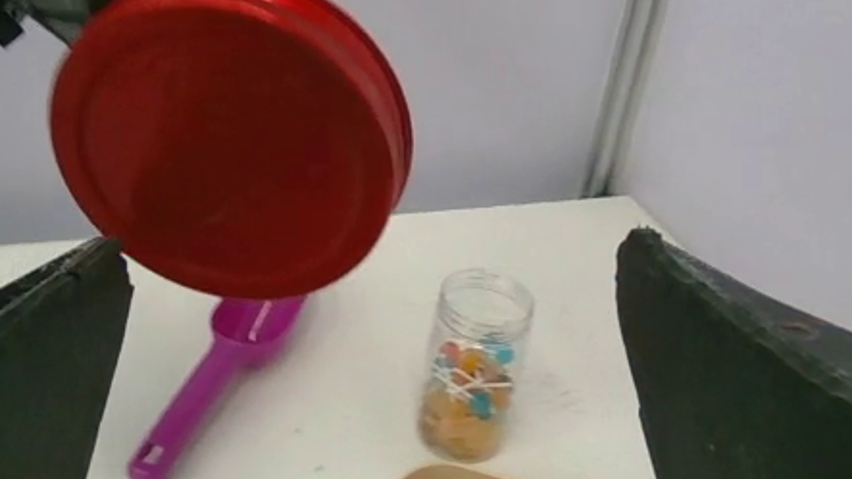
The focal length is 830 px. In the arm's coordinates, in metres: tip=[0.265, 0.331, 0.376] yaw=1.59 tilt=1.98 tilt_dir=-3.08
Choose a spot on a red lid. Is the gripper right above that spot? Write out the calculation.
Red lid: at (225, 114)
Spot straight below the gripper: (371, 254)
Offset right in the image ≈ -0.027 m
Offset up in the image ≈ 0.003 m
Image right, in the arm's axes = (cos(yaw), sin(yaw)) = (cos(1.59), sin(1.59)) = (-0.019, 1.000)
Image up, in the arm's axes = (-sin(yaw), cos(yaw)) = (-1.000, -0.019)
Move = offset right × image right + offset up × image up = -0.027 × (-0.019, 1.000) + 0.003 × (-1.000, -0.019) = (-0.002, -0.027) m
New position = tip + move = (0.265, 0.331) + (-0.002, -0.027) = (0.263, 0.304) m
Length of the move = √((-0.002)² + (-0.027)²) = 0.027 m
Lined up (within 0.02 m)? 0.027 ≥ 0.02, so no
